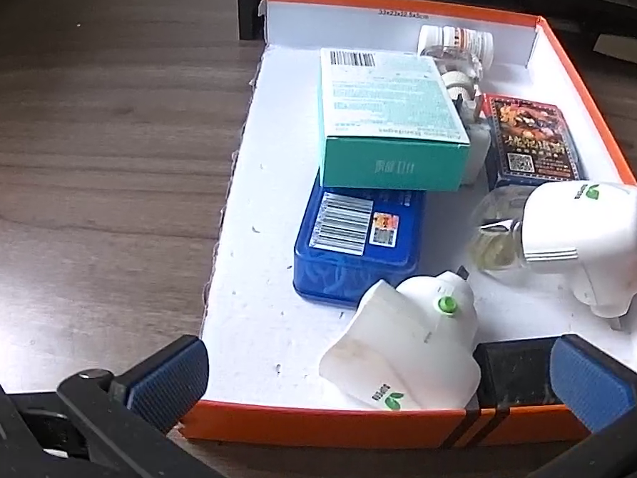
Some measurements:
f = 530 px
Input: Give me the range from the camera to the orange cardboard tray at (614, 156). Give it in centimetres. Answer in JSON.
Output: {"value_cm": 29.1}
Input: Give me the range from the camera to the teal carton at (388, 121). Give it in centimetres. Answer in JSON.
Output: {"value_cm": 24.7}
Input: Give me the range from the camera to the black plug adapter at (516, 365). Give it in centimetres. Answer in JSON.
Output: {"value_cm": 20.9}
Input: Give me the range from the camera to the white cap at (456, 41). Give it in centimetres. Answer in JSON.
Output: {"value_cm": 38.5}
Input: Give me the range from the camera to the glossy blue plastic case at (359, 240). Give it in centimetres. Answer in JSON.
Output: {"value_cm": 24.1}
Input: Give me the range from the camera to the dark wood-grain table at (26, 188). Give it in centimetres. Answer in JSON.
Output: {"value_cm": 28.2}
